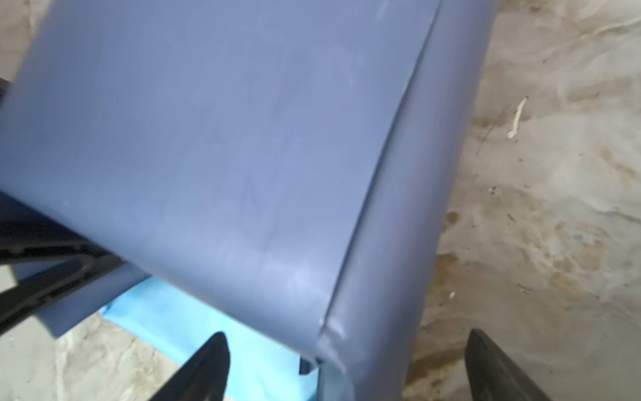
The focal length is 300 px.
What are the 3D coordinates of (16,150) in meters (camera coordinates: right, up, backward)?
(-0.085, 0.014, -0.091)

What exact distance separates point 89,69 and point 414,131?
0.298ft

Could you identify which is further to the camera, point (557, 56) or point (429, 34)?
point (557, 56)

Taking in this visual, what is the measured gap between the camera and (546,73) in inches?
4.66

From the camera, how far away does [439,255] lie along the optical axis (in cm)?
12.4

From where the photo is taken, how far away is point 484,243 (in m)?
0.119

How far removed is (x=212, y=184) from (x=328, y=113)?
0.101ft

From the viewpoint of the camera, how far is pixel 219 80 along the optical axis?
7.4 centimetres

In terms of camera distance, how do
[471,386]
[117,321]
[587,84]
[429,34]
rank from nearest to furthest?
1. [429,34]
2. [471,386]
3. [587,84]
4. [117,321]

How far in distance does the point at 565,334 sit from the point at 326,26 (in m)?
0.132

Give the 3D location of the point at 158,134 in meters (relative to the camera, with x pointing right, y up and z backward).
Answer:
(-0.040, 0.016, -0.077)

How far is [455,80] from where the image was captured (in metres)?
0.060

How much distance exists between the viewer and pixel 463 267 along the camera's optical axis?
121 millimetres

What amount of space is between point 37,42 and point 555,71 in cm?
19.1

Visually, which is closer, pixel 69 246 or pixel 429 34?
pixel 429 34

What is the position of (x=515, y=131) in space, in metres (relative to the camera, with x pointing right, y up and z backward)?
(0.086, 0.028, -0.120)

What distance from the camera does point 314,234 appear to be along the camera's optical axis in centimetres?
6.1

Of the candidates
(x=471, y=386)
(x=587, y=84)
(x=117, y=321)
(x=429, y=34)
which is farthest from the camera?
(x=117, y=321)

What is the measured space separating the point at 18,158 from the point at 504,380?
14.1cm

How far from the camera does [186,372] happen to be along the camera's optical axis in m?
0.082

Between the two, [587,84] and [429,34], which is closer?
[429,34]

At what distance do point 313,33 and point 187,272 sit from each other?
0.059 m

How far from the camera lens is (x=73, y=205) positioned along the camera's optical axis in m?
0.083
